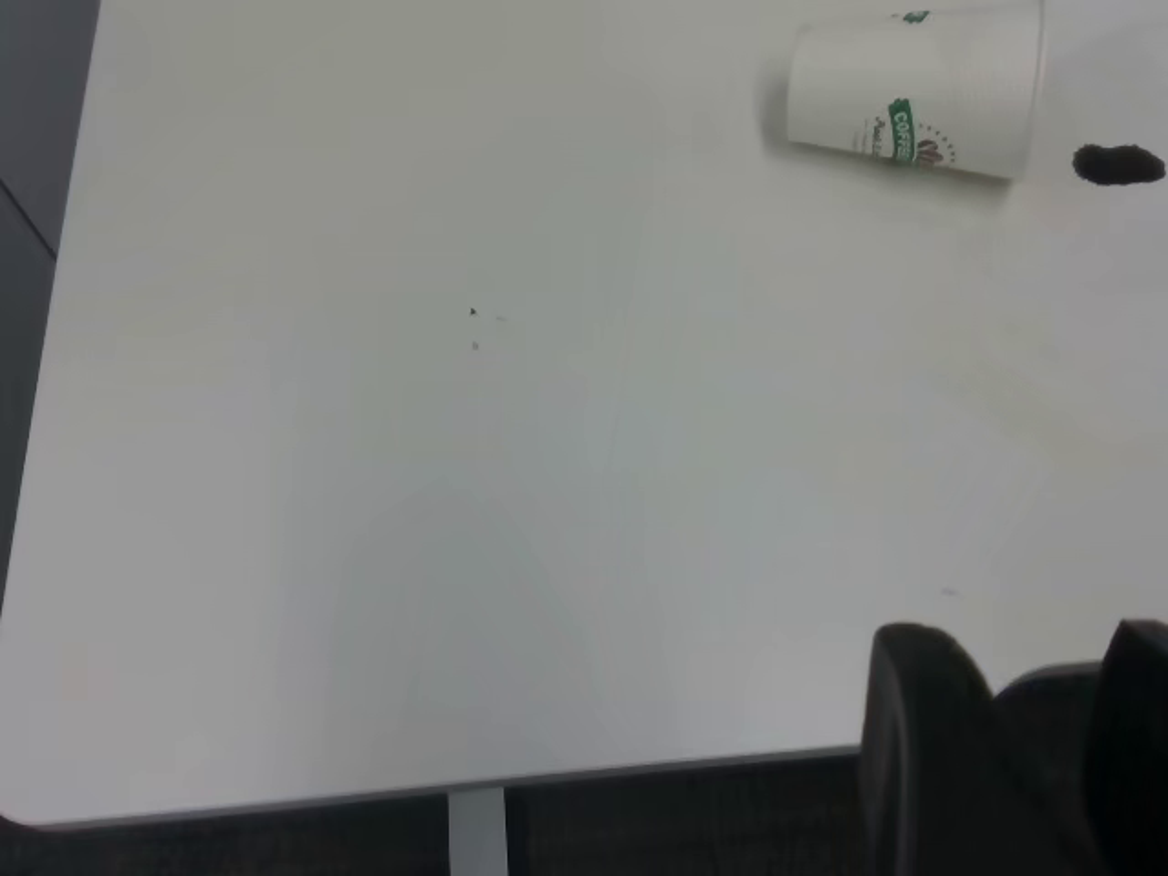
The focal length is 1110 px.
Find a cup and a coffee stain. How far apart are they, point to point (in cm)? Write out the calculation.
Cup: at (913, 92), depth ≈ 54.8 cm
Coffee stain: at (1119, 165), depth ≈ 58.9 cm
Gap in the image plane ≈ 12.1 cm
Depth gap = 58.9 - 54.8 = 4.1 cm
Total distance = √(gap in the image plane² + depth gap²) = √(12.1² + 4.1²) = 12.8 cm
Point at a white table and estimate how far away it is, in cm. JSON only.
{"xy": [457, 546], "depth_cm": 50.9}
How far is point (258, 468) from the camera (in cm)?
53.1
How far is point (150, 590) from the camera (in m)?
0.506
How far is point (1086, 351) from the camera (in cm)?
54.1
